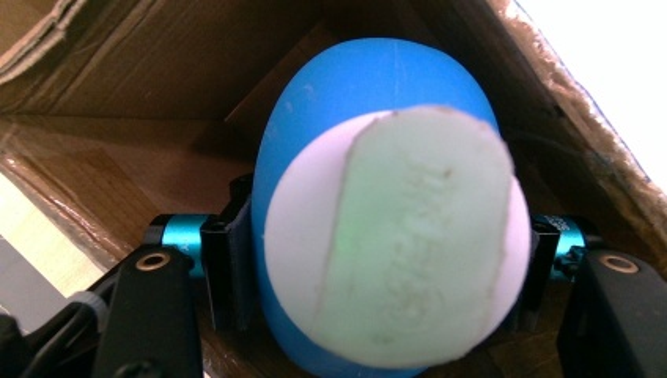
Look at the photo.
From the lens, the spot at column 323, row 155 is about 61 mm away.
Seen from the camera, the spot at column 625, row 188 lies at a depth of 74 mm.
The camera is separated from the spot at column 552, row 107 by 75 mm.
